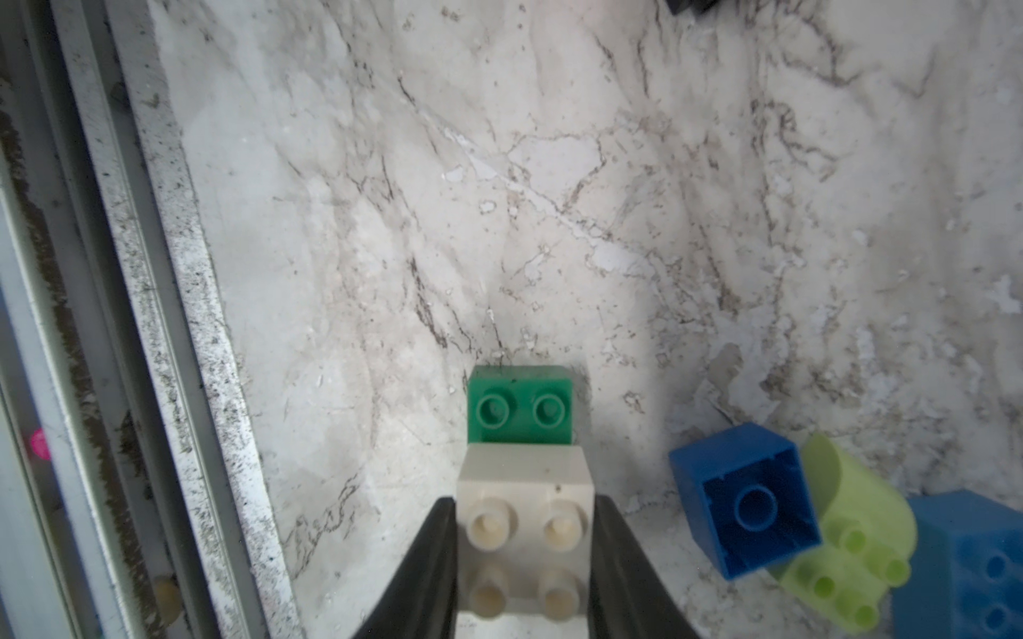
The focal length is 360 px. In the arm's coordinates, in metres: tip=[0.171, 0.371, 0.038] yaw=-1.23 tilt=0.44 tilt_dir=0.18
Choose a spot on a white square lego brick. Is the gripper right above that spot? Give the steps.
White square lego brick: at (524, 493)
Going straight down, the gripper lands at: (516, 521)
Offset right in the picture ≈ 0.001 m
Offset up in the picture ≈ 0.014 m
Picture right, in the arm's axes = (cos(yaw), sin(yaw)) = (cos(-1.23), sin(-1.23)) = (0.334, -0.942)
Picture up, in the arm's axes = (-sin(yaw), cos(yaw)) = (0.942, 0.334)
Move = offset right × picture right + offset up × picture up = 0.001 × (0.334, -0.942) + 0.014 × (0.942, 0.334) = (0.014, 0.004) m
Target = tip + move = (0.171, 0.371) + (0.014, 0.004) = (0.185, 0.375) m
Length of the move = √(0.014² + 0.004²) = 0.015 m
Lined up (within 0.02 m)? 0.015 < 0.02, so yes
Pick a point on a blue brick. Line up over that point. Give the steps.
Blue brick: at (740, 480)
Going straight down, the gripper lands at: (516, 521)
Offset right in the picture ≈ 0.071 m
Offset up in the picture ≈ 0.002 m
Picture right, in the arm's axes = (cos(yaw), sin(yaw)) = (cos(-1.23), sin(-1.23)) = (0.334, -0.942)
Picture up, in the arm's axes = (-sin(yaw), cos(yaw)) = (0.942, 0.334)
Move = offset right × picture right + offset up × picture up = 0.071 × (0.334, -0.942) + 0.002 × (0.942, 0.334) = (0.026, -0.066) m
Target = tip + move = (0.171, 0.371) + (0.026, -0.066) = (0.197, 0.305) m
Length of the move = √(0.026² + (-0.066)²) = 0.071 m
Lined up already (within 0.02 m)? 0.071 ≥ 0.02, so no
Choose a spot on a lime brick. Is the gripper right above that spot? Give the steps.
Lime brick: at (843, 575)
Going straight down, the gripper lands at: (516, 521)
Offset right in the picture ≈ 0.103 m
Offset up in the picture ≈ -0.025 m
Picture right, in the arm's axes = (cos(yaw), sin(yaw)) = (cos(-1.23), sin(-1.23)) = (0.334, -0.942)
Picture up, in the arm's axes = (-sin(yaw), cos(yaw)) = (0.942, 0.334)
Move = offset right × picture right + offset up × picture up = 0.103 × (0.334, -0.942) + (-0.025) × (0.942, 0.334) = (0.011, -0.105) m
Target = tip + move = (0.171, 0.371) + (0.011, -0.105) = (0.182, 0.266) m
Length of the move = √(0.011² + (-0.105)²) = 0.106 m
Lined up (within 0.02 m)? 0.106 ≥ 0.02, so no
